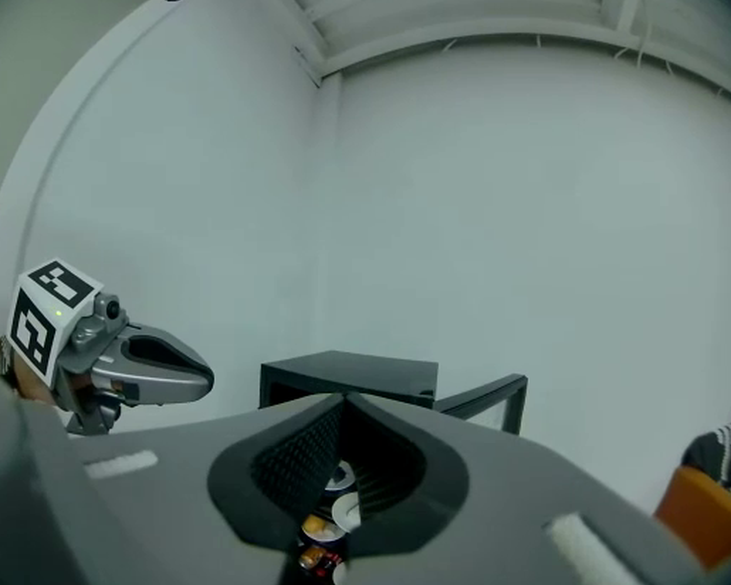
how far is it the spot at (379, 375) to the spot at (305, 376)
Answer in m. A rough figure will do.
0.17 metres

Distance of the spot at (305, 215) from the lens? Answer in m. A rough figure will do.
0.97 metres

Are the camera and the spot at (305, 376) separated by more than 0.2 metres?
yes

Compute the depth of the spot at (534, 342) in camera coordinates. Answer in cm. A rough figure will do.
62 centimetres

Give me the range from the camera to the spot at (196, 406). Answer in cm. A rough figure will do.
51 centimetres

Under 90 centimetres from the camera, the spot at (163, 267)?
yes

